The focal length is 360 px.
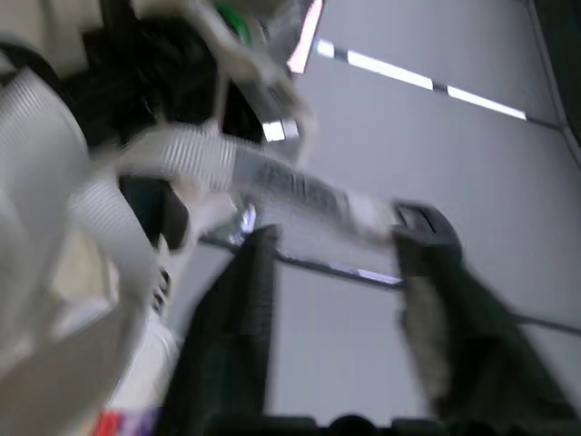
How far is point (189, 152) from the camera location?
0.10 meters

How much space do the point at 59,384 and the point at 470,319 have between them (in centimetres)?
17.4

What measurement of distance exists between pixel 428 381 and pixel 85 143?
0.18 meters

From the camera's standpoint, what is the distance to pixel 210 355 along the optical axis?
0.06m

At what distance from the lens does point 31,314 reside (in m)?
0.16

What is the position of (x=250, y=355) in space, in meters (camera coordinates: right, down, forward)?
(-0.007, 0.026, 0.068)

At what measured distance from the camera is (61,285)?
0.670 feet

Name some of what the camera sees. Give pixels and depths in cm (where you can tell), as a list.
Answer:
- white woven strap [272, 182]: 10.1 cm
- green ring [231, 20]
- broader white band [45, 172]

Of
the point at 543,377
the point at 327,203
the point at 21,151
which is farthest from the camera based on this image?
the point at 21,151

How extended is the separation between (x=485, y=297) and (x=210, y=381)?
5.8cm

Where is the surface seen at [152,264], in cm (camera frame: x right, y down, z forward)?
(-5.5, 1.7, 14.2)

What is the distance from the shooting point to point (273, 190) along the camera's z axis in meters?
0.10

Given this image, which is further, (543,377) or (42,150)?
(42,150)

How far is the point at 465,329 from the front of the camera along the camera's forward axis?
0.226 feet

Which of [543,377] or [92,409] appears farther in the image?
[92,409]

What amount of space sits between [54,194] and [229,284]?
113 millimetres

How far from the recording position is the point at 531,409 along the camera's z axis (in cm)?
6.2

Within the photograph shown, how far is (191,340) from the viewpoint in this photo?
0.07m
